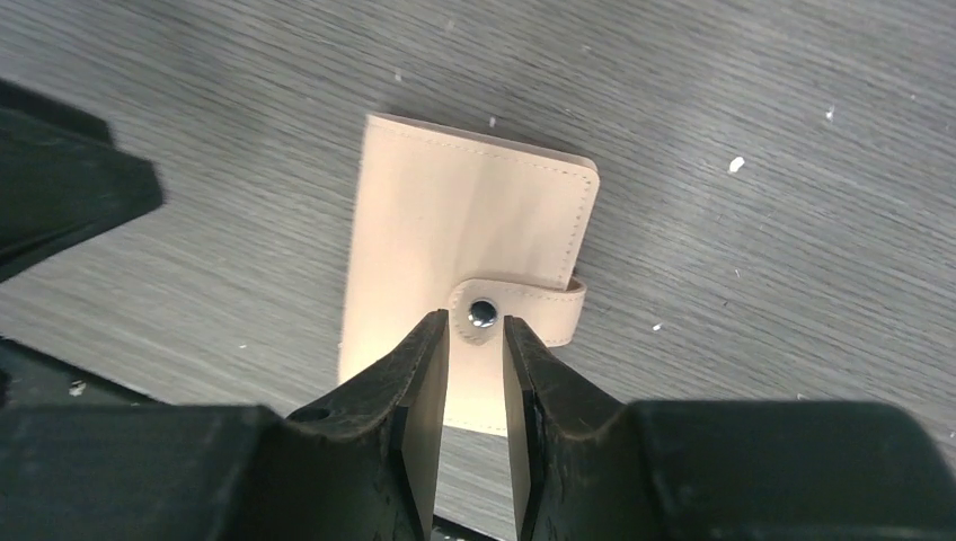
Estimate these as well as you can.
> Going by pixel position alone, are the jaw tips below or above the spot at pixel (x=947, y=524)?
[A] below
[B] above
B
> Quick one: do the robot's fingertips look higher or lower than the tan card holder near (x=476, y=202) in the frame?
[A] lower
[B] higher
A
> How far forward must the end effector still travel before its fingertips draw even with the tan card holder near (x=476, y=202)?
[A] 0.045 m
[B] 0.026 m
B
